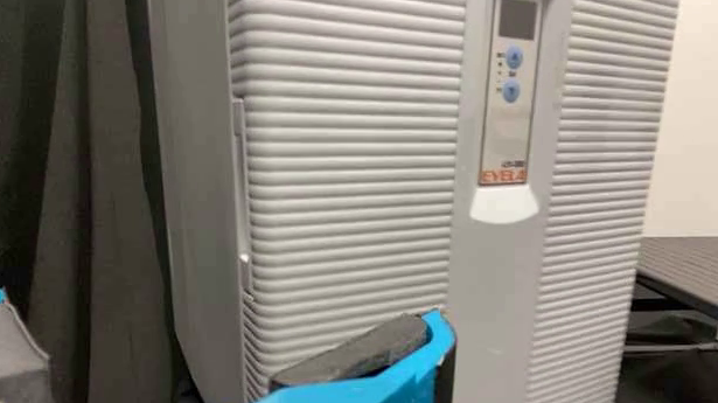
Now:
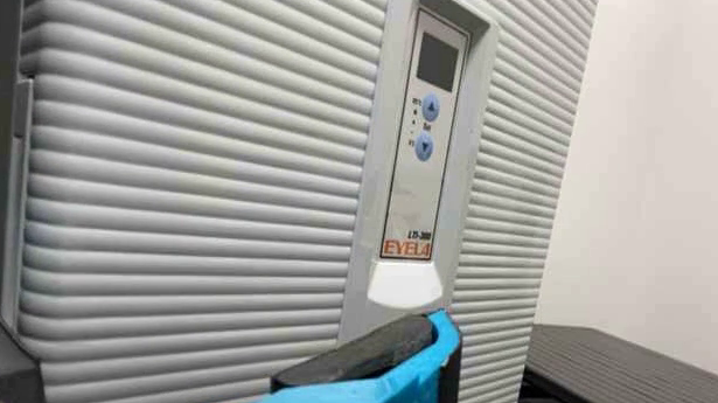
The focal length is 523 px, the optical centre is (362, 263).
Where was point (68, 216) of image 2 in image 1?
[269, 180]
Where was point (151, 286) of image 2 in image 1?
[319, 219]
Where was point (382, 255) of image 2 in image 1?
[481, 183]
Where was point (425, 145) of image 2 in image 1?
[512, 89]
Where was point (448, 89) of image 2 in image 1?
[530, 38]
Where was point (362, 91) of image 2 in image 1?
[452, 59]
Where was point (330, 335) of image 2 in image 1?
[444, 247]
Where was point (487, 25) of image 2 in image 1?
out of view
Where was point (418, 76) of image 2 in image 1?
[500, 34]
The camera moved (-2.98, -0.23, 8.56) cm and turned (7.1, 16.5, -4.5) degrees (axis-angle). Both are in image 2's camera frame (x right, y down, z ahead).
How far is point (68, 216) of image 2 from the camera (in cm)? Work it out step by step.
Match in image 1: (269, 180)
Lens distortion: small
With the camera's turn undone = (269, 180) rotated by (-7.1, -16.5, 4.5) degrees = (108, 227)
Disparity in x = 108 - 68 = 40 px
Pixels from centre = 108 - 362 = -254 px
Depth = (focal length · move right - pixels from centre · move ahead) / disparity = (523 · (-2.98) - (-254) · 8.56) / 40 = (-1558.54 - (-2174.24)) / 40 = 615.7 / 40 = 15.4 cm
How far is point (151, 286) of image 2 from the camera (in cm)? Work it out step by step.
Match in image 1: (319, 219)
Lens distortion: small
With the camera's turn undone = (319, 219) rotated by (-7.1, -16.5, 4.5) degrees = (161, 274)
Disparity in y = 274 - 286 = -12 px
Pixels from centre = 274 - 263 = 11 px
Depth = (focal length · move down - pixels from centre · move ahead) / disparity = (523 · (-0.23) - 11 · 8.56) / (-12) = (-120.29 - 94.16) / (-12) = -214.45 / (-12) = 17.9 cm
